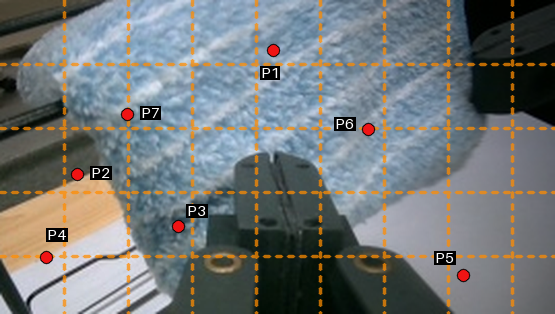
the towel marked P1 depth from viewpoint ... 4 inches
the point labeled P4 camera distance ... 15 inches
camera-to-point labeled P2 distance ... 52 inches
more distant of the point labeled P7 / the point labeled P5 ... The point labeled P5
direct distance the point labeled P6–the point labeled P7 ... 3 inches
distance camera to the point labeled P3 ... 4 inches
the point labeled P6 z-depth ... 5 inches
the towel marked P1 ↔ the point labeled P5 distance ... 14 inches
